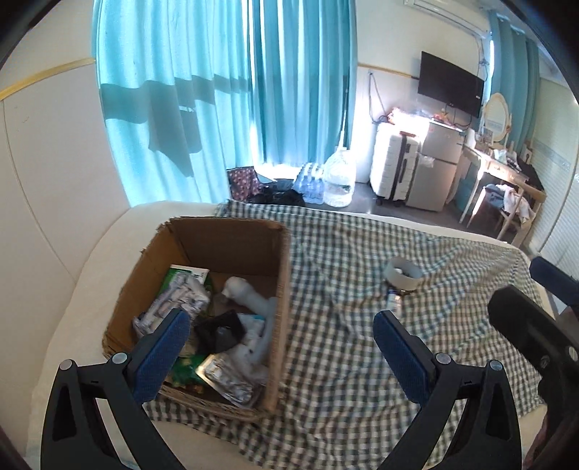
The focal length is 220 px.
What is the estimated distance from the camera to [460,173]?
1.593 m

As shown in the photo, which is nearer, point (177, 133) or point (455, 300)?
point (455, 300)

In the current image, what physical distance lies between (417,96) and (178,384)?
2309mm

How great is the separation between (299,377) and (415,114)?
2077mm

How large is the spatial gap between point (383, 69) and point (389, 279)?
1922 mm

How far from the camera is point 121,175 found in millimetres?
679

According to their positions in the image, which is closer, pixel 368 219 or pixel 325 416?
pixel 325 416

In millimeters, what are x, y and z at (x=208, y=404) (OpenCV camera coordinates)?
(-73, 157, 174)

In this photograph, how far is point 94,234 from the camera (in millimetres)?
499

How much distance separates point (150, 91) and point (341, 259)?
946 mm

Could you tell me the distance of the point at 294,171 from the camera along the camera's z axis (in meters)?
2.104

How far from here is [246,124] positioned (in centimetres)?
177.1

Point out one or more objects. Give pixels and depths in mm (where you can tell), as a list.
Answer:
- white bottle [246,294]: 385 mm
- silver foil blister pack [226,377]: 279 mm
- small tube [392,302]: 393 mm
- green carton [171,273]
- open cardboard box [281,290]: 267 mm
- floral-patterned packet [173,303]

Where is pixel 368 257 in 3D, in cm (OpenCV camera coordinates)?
(19.7, 2.2, 47.5)

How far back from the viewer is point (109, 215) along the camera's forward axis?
21.85 inches

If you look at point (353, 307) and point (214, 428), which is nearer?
point (214, 428)

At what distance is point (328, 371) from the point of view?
0.321 meters

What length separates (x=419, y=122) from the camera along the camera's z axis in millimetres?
1300
